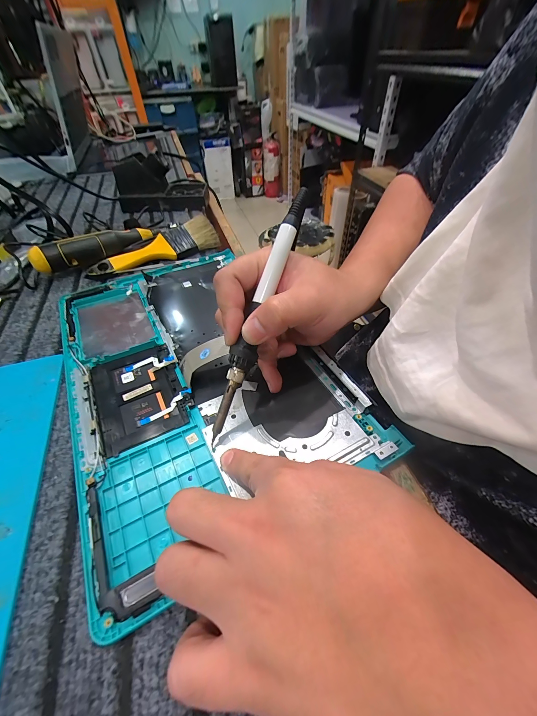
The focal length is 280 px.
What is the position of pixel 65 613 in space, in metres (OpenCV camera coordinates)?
(-0.115, 0.145, 0.152)

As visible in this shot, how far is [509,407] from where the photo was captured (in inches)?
5.89

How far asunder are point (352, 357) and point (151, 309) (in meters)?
0.242

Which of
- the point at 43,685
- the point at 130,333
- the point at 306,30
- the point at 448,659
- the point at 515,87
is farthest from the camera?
the point at 306,30

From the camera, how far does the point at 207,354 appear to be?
0.255m

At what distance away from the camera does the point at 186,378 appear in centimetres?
25.3

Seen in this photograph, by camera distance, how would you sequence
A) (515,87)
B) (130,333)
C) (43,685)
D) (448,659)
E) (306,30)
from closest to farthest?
(448,659), (43,685), (515,87), (130,333), (306,30)

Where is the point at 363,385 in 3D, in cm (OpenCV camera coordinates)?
(10.0, 3.0, 28.9)

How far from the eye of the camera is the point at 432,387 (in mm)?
190

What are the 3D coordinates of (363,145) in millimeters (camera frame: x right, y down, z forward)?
(429, -951, 1293)

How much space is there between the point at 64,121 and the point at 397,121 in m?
1.232

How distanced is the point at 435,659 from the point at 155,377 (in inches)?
10.09

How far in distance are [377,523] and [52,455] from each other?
9.50 inches

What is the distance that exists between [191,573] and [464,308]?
20.2 cm

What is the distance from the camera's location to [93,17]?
4.049ft

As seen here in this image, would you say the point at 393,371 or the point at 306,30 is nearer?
the point at 393,371

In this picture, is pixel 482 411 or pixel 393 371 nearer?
pixel 482 411

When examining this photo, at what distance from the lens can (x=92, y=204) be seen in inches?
23.24

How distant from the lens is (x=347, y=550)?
0.309 feet

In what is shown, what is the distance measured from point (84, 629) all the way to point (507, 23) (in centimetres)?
127.7

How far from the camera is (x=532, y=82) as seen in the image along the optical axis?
189 mm

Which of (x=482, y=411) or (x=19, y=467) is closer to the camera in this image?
(x=482, y=411)

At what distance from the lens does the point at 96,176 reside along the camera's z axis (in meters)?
0.723
